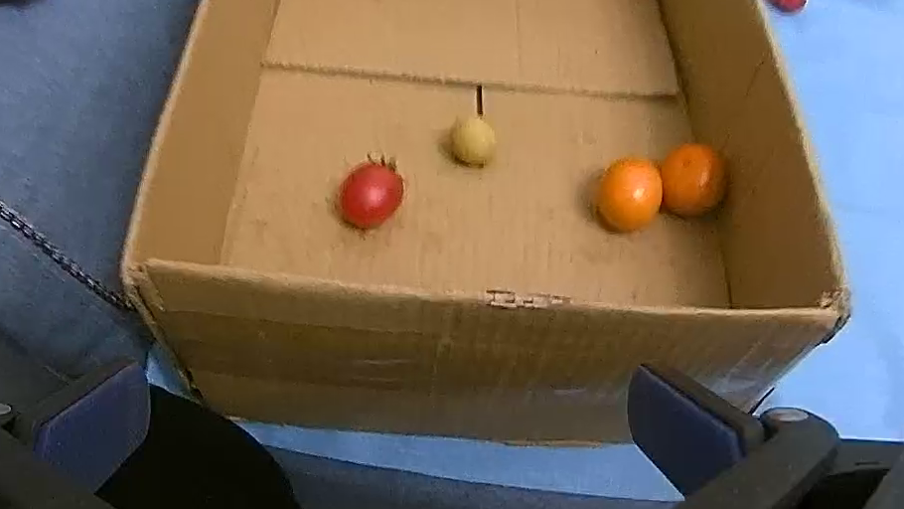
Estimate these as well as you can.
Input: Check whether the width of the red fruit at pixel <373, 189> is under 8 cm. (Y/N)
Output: Y.
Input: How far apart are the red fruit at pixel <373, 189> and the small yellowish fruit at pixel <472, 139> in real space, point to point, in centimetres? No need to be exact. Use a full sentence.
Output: The red fruit at pixel <373, 189> and the small yellowish fruit at pixel <472, 139> are 7 cm apart.
